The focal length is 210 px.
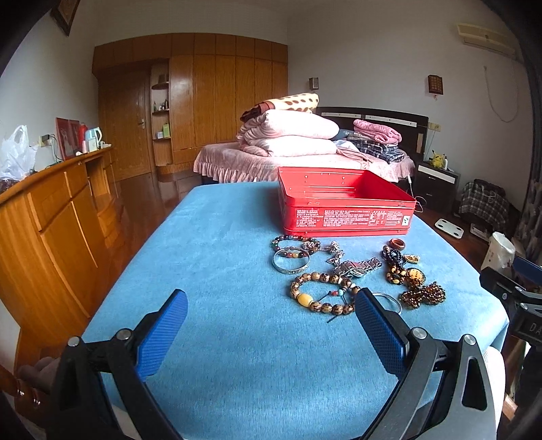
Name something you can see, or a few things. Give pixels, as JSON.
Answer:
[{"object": "pale wooden bead bracelet", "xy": [322, 293]}]

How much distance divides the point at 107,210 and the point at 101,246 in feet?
1.198

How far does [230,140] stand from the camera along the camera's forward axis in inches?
134.46

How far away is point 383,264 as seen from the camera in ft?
0.881

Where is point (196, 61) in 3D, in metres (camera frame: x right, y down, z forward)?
(-1.227, -2.797, 2.410)

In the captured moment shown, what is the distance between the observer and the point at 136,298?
0.205 metres

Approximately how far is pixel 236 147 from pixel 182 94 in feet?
6.699

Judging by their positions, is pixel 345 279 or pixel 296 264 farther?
pixel 296 264

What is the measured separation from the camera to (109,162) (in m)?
1.555

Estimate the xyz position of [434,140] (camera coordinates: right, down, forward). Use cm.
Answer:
(195.3, -107.7, 173.3)

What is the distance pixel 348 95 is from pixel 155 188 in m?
3.129

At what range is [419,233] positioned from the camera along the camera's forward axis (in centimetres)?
34.6

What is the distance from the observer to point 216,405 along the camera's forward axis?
11.5 centimetres

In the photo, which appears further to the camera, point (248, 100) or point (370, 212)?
point (248, 100)

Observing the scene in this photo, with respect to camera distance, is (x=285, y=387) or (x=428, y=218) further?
(x=428, y=218)

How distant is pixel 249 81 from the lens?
3067 millimetres

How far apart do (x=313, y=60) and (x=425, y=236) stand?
154.45 inches

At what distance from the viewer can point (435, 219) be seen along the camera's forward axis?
1.561 meters
